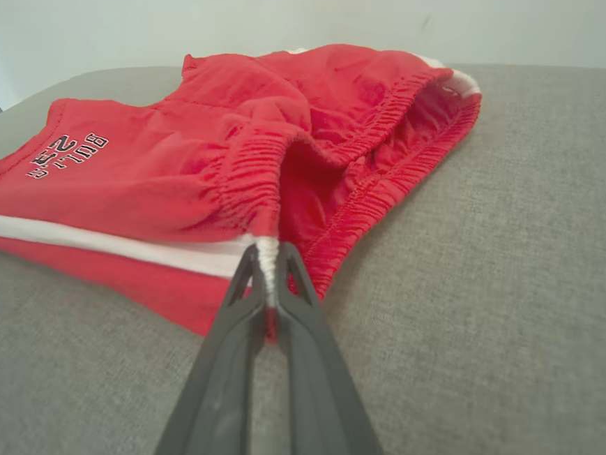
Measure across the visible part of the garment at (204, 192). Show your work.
Actual size: about 29.2 cm
Opposite edges: (11, 253), (479, 106)
Size in pixels = sqrt((479 - 11)^2 + (253 - 106)^2) = 491 px
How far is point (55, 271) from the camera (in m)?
0.19
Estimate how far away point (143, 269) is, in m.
0.16
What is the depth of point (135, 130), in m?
0.26
